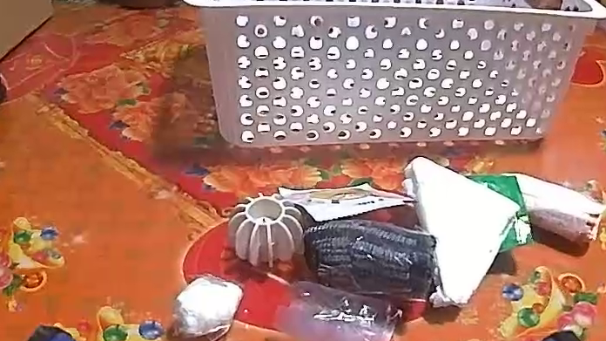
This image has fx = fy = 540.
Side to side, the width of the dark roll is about 38 mm.
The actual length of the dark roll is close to 72 mm.
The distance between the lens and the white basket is 338 mm.
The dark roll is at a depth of 264 mm.
